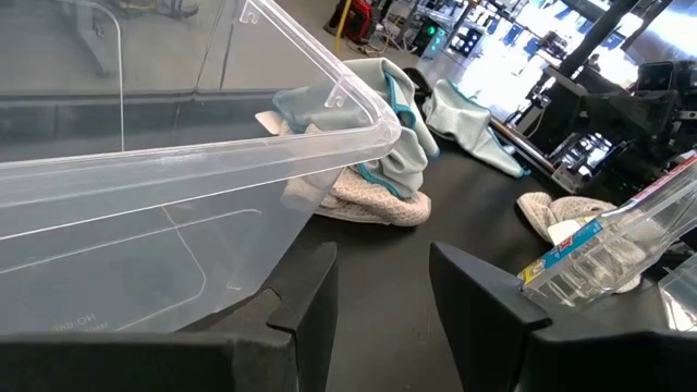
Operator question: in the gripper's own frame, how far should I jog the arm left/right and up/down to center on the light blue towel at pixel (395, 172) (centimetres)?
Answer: right by 3; down by 3
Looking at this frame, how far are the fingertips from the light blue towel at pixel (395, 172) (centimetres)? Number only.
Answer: 22
